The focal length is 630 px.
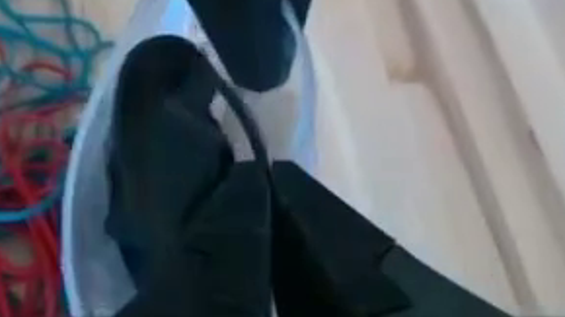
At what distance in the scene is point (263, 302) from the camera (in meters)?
0.065

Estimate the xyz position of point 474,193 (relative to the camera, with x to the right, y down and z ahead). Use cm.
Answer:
(10.3, 1.8, 36.3)

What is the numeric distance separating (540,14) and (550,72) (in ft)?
0.164

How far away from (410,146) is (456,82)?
6.3 centimetres

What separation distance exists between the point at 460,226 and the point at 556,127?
0.352ft

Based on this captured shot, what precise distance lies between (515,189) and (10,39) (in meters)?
0.285

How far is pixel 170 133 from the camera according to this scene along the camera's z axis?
0.441 ft

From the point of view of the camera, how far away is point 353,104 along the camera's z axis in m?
0.361

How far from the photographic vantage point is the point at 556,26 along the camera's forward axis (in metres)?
0.450

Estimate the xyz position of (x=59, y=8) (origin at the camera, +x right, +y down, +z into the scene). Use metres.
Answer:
(-0.119, -0.080, 0.321)

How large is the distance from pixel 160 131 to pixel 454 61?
30.4 cm

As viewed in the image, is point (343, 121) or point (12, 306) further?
point (343, 121)

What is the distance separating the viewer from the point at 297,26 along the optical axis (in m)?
0.146

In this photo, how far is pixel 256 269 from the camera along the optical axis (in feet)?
0.231

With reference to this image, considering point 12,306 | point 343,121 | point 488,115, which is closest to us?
point 12,306

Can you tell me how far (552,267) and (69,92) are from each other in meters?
0.267

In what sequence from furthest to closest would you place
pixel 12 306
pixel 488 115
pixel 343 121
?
pixel 488 115, pixel 343 121, pixel 12 306

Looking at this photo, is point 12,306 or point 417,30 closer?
point 12,306

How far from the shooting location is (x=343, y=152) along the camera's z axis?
0.345m

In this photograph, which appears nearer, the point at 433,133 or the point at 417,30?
the point at 433,133

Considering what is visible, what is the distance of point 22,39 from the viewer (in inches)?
11.97

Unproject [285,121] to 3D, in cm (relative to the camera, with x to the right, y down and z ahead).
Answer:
(0.0, -0.9, 15.3)

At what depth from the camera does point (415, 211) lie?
344 mm
